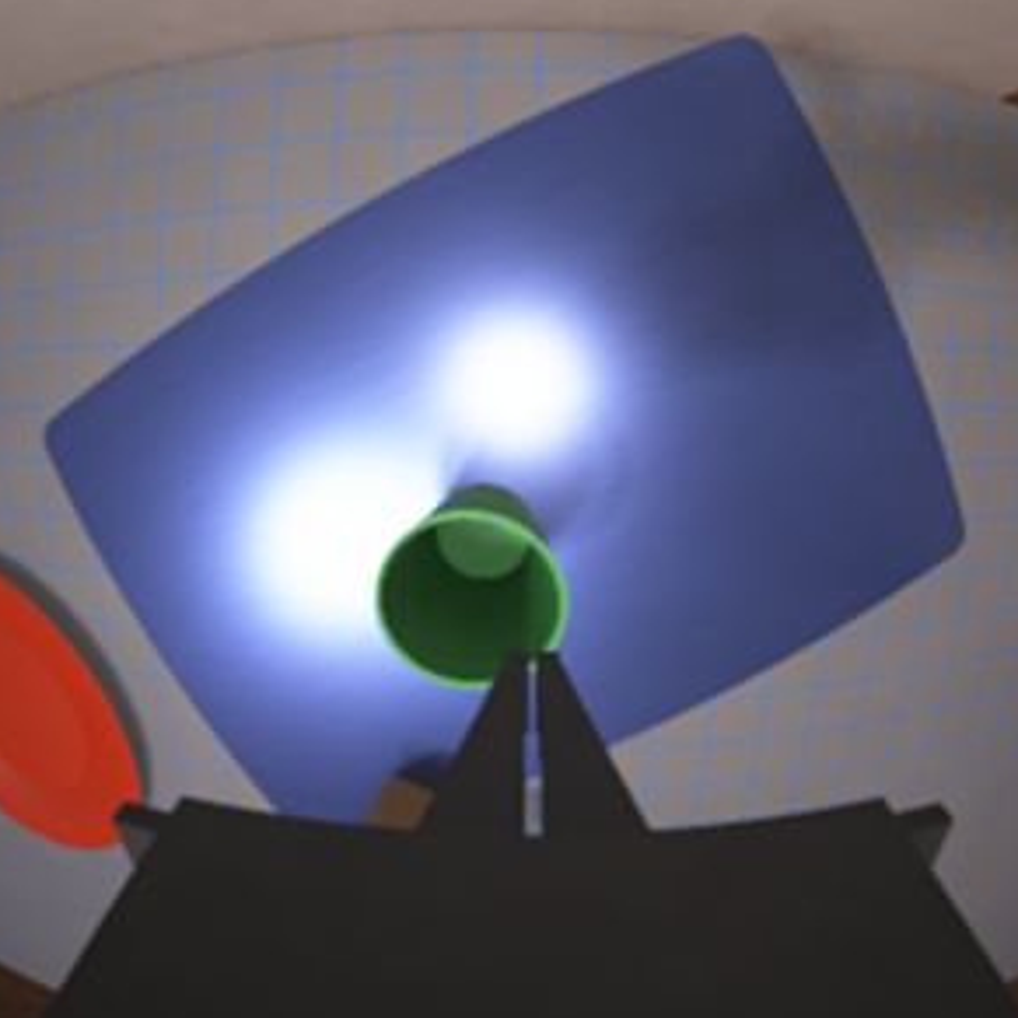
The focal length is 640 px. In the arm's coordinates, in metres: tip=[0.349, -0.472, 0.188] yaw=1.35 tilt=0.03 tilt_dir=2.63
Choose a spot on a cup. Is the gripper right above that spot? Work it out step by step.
Cup: pixel (470, 589)
Going straight down, the gripper lands at: (530, 530)
Error right in the picture ~ -0.029 m
Error up in the picture ~ -0.042 m
Picture right, in the arm's axes = (cos(yaw), sin(yaw)) = (cos(1.35), sin(1.35)) = (0.219, 0.976)
Picture up, in the arm's axes = (-sin(yaw), cos(yaw)) = (-0.976, 0.219)
Move = error right * picture right + error up * picture up = -0.029 * (0.219, 0.976) + (-0.042) * (-0.976, 0.219) = (0.035, -0.038) m
Target = tip + move = (0.349, -0.472) + (0.035, -0.038) = (0.384, -0.510) m
Length of the move = sqrt(0.035**2 + (-0.038)**2) = 0.052 m
Lined up (within 0.02 m)? 0.052 >= 0.02, so no
